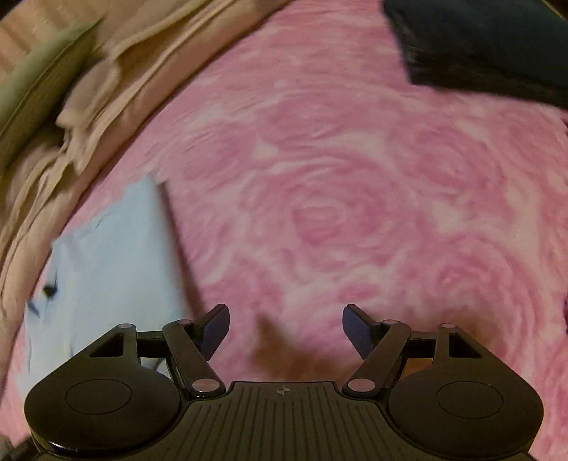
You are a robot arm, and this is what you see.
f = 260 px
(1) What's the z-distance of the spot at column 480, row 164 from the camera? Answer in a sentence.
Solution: In this image, the depth of the spot at column 480, row 164 is roughly 15.1 centimeters.
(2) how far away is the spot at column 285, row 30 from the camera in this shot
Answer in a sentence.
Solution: From the lens, the spot at column 285, row 30 is about 30.6 centimeters away.
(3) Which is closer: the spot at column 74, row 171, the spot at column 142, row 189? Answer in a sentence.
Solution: Looking at the spot at column 74, row 171 and the spot at column 142, row 189, the camera sits closer to the spot at column 142, row 189.
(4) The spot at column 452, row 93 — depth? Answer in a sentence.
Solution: The depth of the spot at column 452, row 93 is 17.8 centimeters.
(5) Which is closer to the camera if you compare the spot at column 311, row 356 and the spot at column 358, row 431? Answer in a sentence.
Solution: From the camera's viewpoint, the closer of the spot at column 311, row 356 and the spot at column 358, row 431 is the spot at column 358, row 431.
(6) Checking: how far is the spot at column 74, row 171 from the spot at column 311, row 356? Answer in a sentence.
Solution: The direct distance between the spot at column 74, row 171 and the spot at column 311, row 356 works out to 44.5 centimeters.
